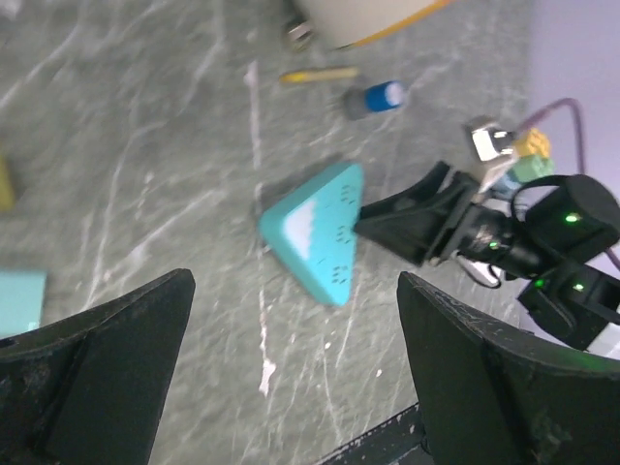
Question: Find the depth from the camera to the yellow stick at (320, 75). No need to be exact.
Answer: 395 mm

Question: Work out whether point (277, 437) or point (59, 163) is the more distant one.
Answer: point (277, 437)

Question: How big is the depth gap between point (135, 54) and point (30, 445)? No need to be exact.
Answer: 222 mm

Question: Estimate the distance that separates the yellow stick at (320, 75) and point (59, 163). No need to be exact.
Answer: 257 mm

